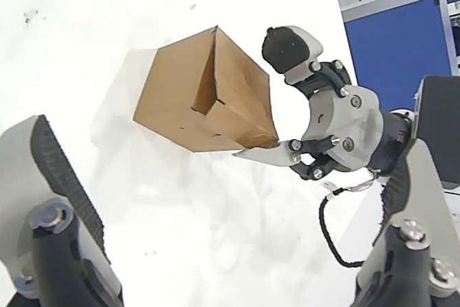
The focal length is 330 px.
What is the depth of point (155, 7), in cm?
33.0
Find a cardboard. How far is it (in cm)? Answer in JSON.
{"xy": [206, 94], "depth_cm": 25.6}
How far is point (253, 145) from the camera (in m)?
0.284
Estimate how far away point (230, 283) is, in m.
0.382
